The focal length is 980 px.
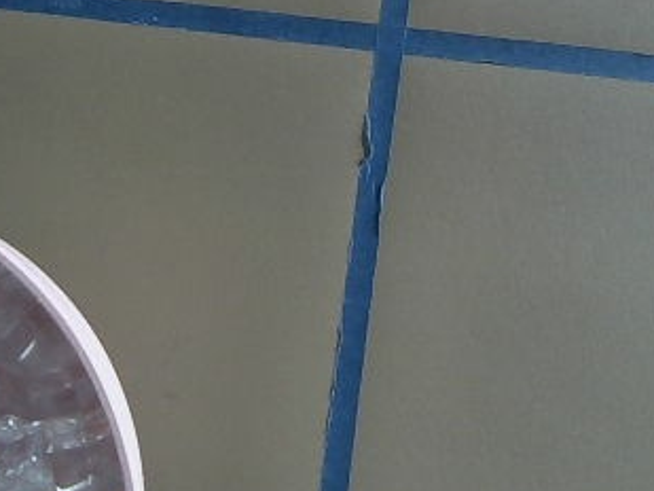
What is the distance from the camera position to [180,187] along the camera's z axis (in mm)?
362

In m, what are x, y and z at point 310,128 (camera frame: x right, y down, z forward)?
(-0.006, -0.043, 0.359)

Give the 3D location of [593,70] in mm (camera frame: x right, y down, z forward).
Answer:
(97, -63, 355)

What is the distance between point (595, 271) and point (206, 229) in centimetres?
14.2

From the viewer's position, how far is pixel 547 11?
1.160 feet

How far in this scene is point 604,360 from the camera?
1.189 ft

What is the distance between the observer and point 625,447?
1.195ft

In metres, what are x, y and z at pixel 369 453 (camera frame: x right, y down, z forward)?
(0.015, 0.075, 0.367)

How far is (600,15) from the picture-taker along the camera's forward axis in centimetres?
35.3

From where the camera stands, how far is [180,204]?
362 mm

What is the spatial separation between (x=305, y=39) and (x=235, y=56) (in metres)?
0.027

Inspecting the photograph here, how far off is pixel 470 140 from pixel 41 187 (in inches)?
6.33

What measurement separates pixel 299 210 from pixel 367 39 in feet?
0.223

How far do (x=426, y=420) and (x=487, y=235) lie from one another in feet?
0.231

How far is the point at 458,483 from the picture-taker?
0.367 metres

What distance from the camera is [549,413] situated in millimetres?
364

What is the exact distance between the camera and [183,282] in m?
0.364

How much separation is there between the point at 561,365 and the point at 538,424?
23 millimetres
